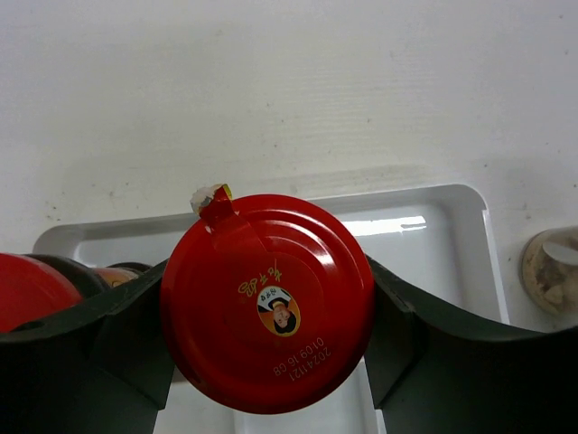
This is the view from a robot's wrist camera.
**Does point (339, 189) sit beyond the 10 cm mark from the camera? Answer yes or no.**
yes

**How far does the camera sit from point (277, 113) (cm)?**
25.9 cm

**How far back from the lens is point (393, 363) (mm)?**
96 mm

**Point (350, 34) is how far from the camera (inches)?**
10.7 in

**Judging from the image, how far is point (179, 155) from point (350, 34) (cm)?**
16.1 cm

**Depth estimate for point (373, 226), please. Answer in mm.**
248 mm

